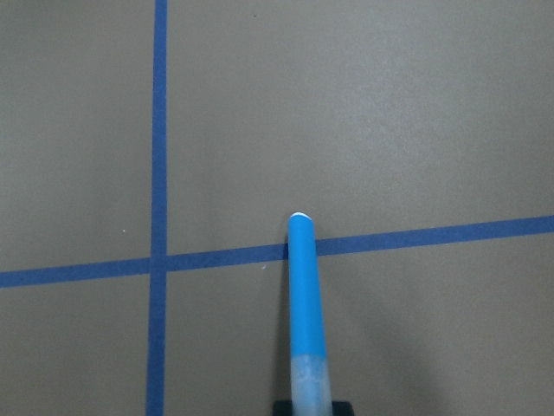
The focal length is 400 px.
depth of point [58, 26] = 321 millimeters
viewer distance to point [100, 331] = 234 millimeters
camera range to point [289, 364] = 218 millimeters
point [516, 302] depth from viewpoint = 220 millimeters
viewer distance to point [529, 269] = 225 millimeters
sensor-to-point [23, 37] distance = 320 millimeters
point [402, 159] depth from viewpoint = 254 millimeters
